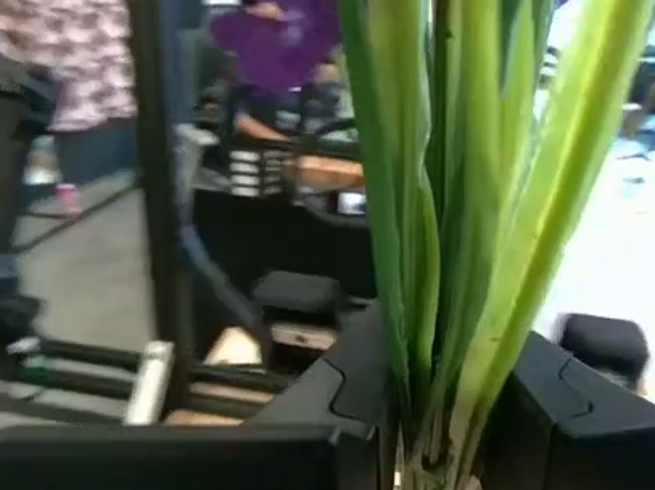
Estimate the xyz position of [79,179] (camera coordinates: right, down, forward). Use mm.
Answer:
(-1587, -430, 3560)

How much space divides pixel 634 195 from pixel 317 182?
329.3 centimetres

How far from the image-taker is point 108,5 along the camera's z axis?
3.55 meters

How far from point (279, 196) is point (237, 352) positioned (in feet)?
3.30

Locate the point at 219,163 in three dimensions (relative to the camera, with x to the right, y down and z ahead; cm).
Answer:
(-36.2, -28.3, 183.7)

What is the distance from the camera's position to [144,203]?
1.920 feet

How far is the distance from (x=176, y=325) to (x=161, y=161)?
20.4cm

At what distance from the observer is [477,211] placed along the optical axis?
2.78 inches

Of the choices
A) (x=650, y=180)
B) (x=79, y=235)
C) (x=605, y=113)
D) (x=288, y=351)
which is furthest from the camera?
(x=650, y=180)

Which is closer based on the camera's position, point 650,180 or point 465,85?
point 465,85

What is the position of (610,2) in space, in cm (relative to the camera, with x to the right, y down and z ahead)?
(3.3, -2.8, 5.7)

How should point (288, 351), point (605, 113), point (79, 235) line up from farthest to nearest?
point (79, 235) → point (288, 351) → point (605, 113)

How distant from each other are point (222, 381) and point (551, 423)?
72.1 cm

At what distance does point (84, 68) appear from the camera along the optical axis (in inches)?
135.85

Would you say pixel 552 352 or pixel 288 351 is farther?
pixel 288 351

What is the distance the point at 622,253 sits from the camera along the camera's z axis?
2.99m

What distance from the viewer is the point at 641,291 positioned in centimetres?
261.7

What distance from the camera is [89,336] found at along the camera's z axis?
2.23m

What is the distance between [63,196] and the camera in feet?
11.30

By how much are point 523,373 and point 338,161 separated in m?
1.71

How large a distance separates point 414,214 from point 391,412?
2.8cm

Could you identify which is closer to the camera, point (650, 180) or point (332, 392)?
point (332, 392)

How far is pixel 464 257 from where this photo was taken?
73 mm
